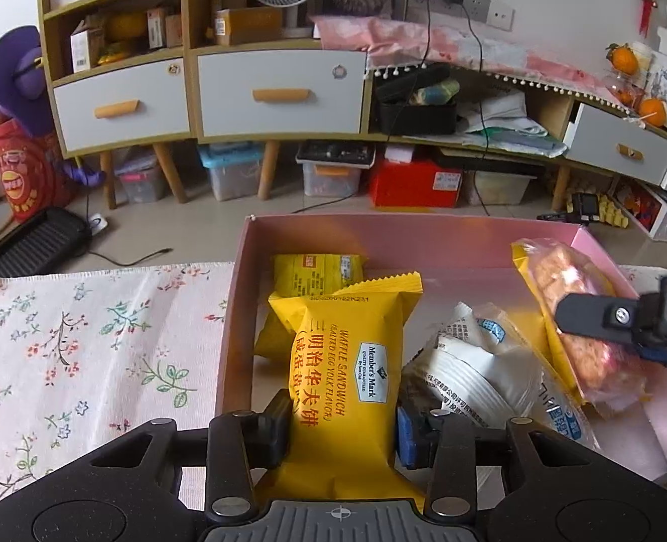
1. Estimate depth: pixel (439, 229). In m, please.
Its depth is about 0.242 m.
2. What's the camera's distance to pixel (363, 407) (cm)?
The camera is 11.7 cm from pixel (363, 407).
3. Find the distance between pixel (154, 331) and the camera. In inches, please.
8.2 in or so.
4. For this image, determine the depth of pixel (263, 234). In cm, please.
Looks like 22.7 cm.
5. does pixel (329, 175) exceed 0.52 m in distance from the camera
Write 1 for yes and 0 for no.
1
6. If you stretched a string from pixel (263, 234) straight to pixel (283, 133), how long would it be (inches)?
Straight line: 26.1 in.
